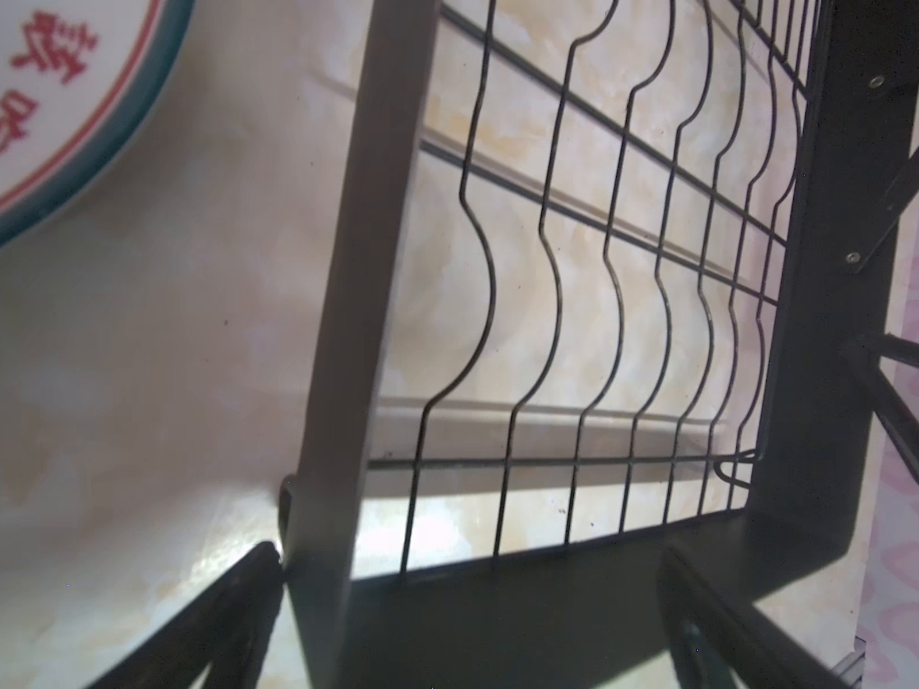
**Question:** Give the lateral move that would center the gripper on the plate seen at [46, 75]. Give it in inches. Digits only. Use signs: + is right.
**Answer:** -3.6

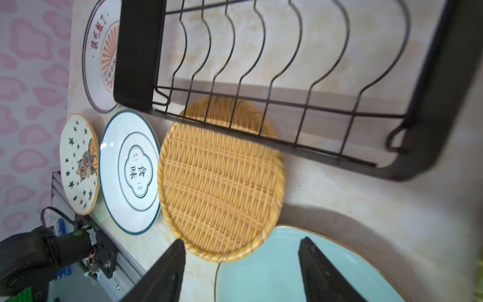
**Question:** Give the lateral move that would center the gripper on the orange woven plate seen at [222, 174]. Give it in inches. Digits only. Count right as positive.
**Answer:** -0.7

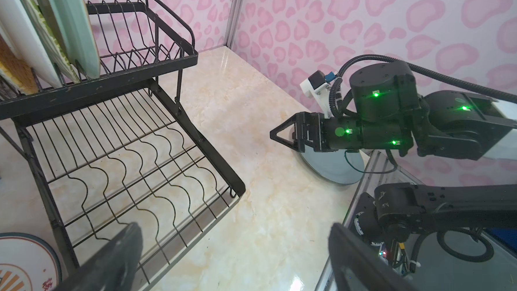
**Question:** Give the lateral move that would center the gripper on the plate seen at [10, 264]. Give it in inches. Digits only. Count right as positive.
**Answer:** -13.2

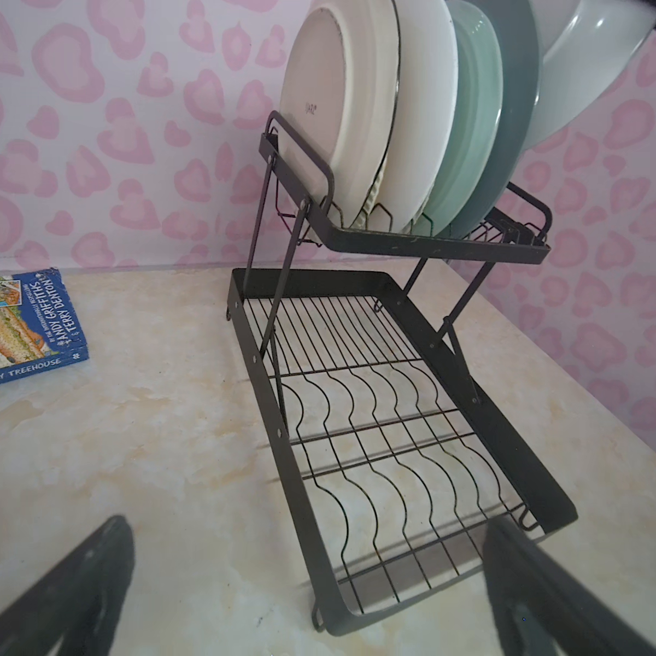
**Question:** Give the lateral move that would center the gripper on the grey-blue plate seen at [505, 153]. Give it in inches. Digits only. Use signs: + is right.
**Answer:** 6.3

